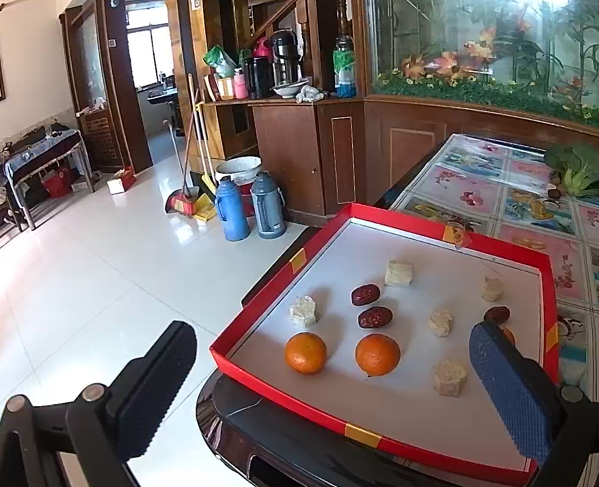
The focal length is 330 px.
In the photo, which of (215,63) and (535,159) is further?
(215,63)

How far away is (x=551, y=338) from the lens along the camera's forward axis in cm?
20.5

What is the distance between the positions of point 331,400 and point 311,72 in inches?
65.40

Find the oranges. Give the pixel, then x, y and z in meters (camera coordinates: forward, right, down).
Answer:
(304, 353), at (0.226, 0.003, 0.079)

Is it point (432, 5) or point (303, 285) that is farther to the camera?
point (432, 5)

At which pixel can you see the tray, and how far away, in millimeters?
[446,230], 342 millimeters

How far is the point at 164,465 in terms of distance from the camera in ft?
2.601

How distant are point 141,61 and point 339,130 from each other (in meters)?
4.174

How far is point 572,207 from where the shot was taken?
40.0cm

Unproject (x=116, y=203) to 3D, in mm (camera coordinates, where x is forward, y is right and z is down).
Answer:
(2534, -1625, -338)

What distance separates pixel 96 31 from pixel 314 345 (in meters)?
3.825

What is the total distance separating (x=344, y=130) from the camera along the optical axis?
148.9cm

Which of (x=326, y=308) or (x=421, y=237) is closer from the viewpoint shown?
(x=326, y=308)

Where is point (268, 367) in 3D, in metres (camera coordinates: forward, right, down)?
(0.245, -0.026, 0.099)

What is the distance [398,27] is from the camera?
1.193 metres

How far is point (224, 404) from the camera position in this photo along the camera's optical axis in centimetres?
22.8

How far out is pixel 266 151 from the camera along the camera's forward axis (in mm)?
1721

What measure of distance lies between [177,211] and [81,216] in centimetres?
111.5

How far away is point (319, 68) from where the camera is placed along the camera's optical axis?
4.701 feet
